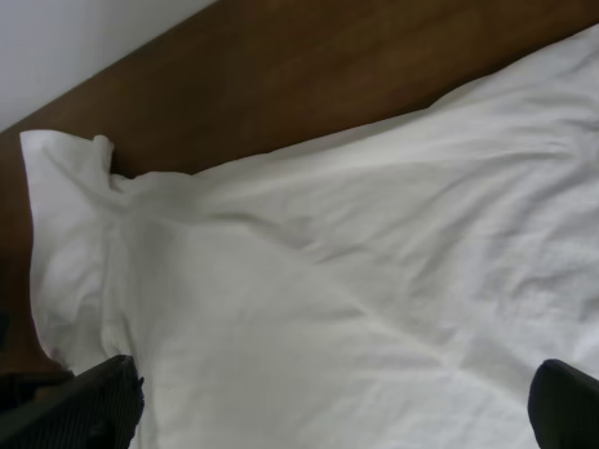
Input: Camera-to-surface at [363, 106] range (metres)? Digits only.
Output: 0.329
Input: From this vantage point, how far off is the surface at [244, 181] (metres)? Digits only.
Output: 0.374
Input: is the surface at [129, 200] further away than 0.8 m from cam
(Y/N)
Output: N
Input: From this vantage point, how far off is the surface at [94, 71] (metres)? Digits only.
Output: 0.475
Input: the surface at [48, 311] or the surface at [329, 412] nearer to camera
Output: surface at [329, 412]
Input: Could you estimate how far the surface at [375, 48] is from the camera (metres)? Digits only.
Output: 0.325
